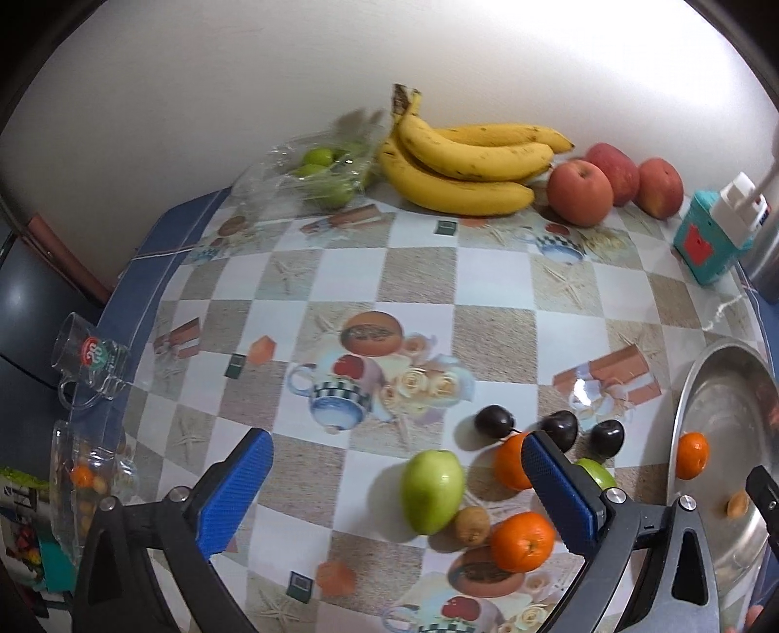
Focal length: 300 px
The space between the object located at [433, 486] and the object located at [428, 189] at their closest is 21 cm.
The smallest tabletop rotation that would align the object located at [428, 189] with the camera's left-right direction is 31°.
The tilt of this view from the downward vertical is 33°.
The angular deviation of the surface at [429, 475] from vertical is 84°.
